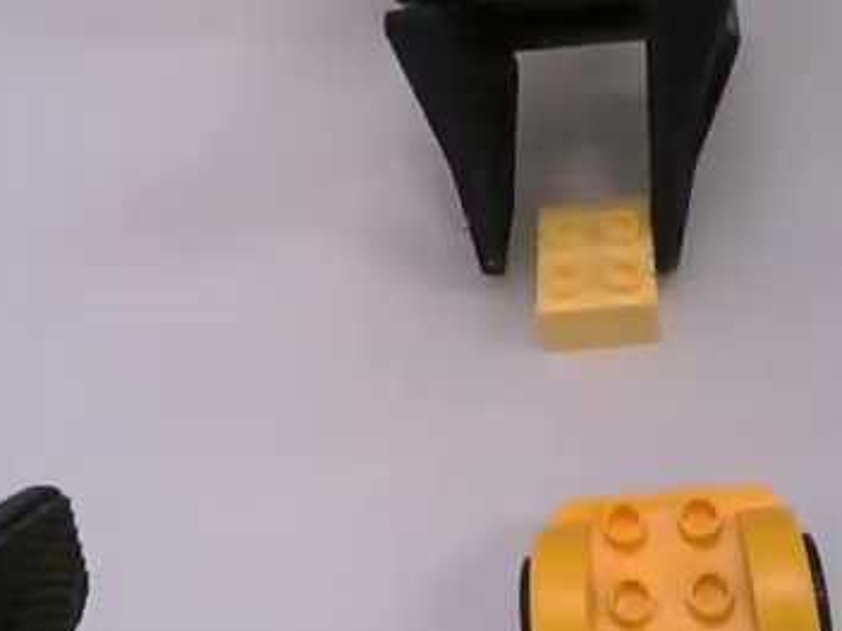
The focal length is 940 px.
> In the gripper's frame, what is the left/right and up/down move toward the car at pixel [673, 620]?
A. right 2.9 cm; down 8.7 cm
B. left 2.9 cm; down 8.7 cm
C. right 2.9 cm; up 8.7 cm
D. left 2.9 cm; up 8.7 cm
A.
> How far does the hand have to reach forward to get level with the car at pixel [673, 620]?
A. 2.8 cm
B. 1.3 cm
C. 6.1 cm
C.
